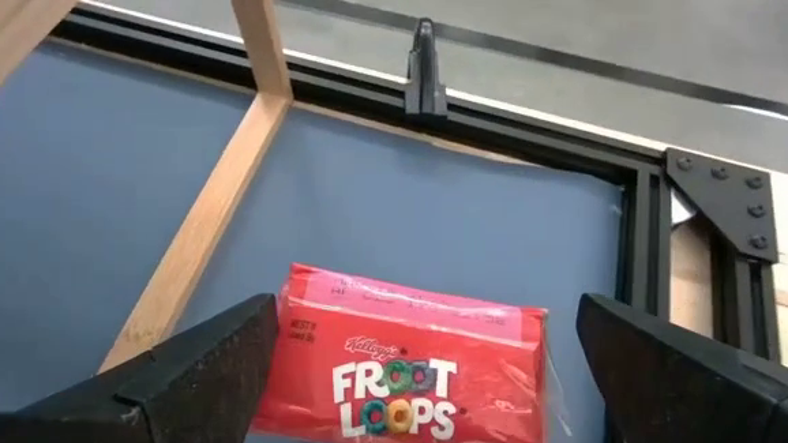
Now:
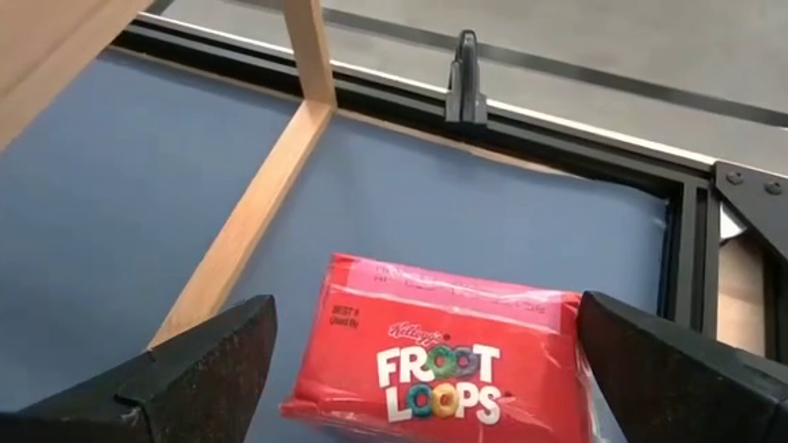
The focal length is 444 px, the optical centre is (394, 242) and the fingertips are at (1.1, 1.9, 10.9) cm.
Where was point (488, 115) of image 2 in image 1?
[448, 105]
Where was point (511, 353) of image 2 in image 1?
[469, 368]
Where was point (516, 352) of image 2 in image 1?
[473, 366]
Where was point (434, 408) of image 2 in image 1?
[388, 424]
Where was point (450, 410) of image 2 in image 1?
[404, 427]
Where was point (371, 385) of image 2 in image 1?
[326, 400]
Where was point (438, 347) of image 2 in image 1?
[394, 361]
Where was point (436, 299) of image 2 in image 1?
[394, 312]
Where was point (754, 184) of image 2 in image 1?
[702, 170]
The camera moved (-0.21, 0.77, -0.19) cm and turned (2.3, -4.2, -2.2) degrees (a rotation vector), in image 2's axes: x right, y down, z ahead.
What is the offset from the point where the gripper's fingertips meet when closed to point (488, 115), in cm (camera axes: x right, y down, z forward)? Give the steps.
Same point in image 1: (448, 105)
Lens distortion: small
Corrected for the turn = (448, 105) rotated by (-2.3, 4.2, 2.2) degrees = (485, 126)
Parallax in y = 126 - 115 = 11 px
Pixels from centre = 126 - 242 = -116 px
Depth = (focal length · move down - pixels from centre · move ahead) / parallax = (444 · 0.77 - (-116) · (-0.19)) / 11 = (341.88 - 22.04) / 11 = 319.84 / 11 = 29.1 cm
Right of the camera = (x - centre x) · depth / focal length = (488 - 394) · 29.1 / 444 = 6.2 cm
Down from the camera = (y - centre y) · depth / focal length = (115 - 242) · 29.1 / 444 = -8.3 cm
Offset = (right, down, depth) - fingertips = (6.2, -8.3, 29.1) - (1.1, 1.9, 10.9) = (5.1, -10.2, 18.2) cm
Is that point where the fingertips would close? no
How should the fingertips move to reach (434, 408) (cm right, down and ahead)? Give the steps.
Same point in image 1: (388, 424)
Lens distortion: small
Corrected for the turn = (388, 424) rotated by (-2.3, 4.2, 2.2) degrees = (413, 446)
Parallax in y = 446 - 408 = 38 px
Pixels from centre = 446 - 242 = 204 px
Depth = (focal length · move down - pixels from centre · move ahead) / parallax = (444 · 0.77 - 204 · (-0.19)) / 38 = (341.88 - (-38.76)) / 38 = 380.64 / 38 = 10.0 cm
Right of the camera = (x - centre x) · depth / focal length = (434 - 394) · 10.0 / 444 = 0.9 cm
Down from the camera = (y - centre y) · depth / focal length = (408 - 242) · 10.0 / 444 = 3.7 cm
Offset = (right, down, depth) - fingertips = (0.9, 3.7, 10.0) - (1.1, 1.9, 10.9) = (-0.2, 1.8, -0.9) cm
Is that point where the fingertips would close? maybe
